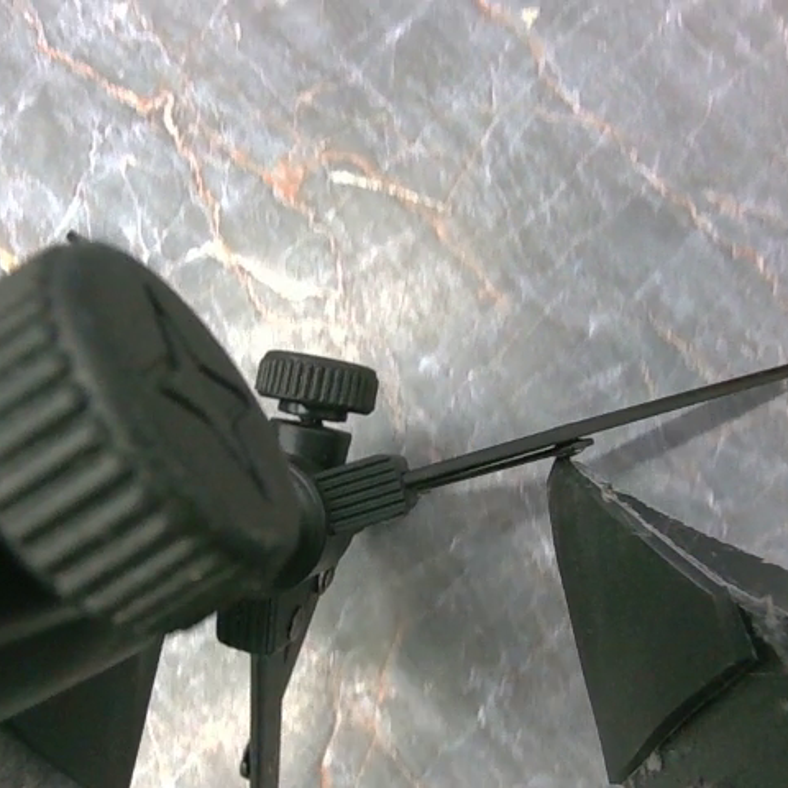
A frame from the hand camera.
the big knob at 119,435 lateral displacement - Left 0.016 meters
